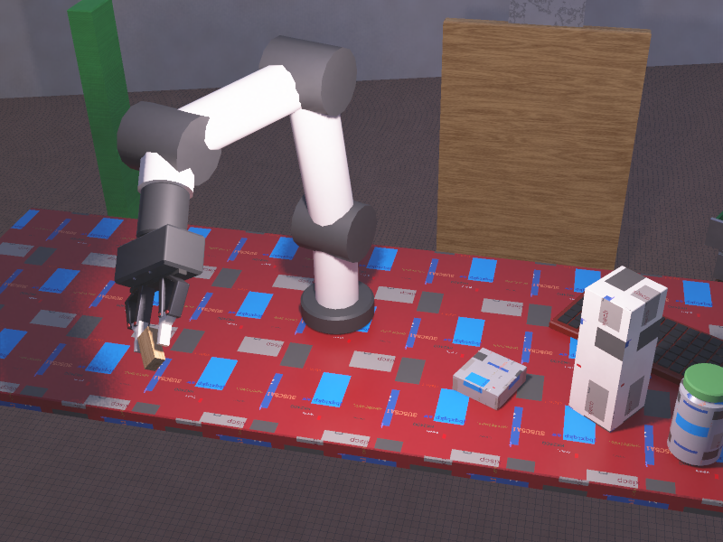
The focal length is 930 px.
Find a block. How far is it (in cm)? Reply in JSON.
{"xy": [151, 349], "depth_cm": 110.2}
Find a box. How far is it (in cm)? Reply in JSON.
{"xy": [616, 347], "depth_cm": 121.5}
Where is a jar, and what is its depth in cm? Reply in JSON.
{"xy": [699, 415], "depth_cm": 118.4}
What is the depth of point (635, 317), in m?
1.187
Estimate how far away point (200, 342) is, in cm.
147.6
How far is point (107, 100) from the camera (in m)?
2.938
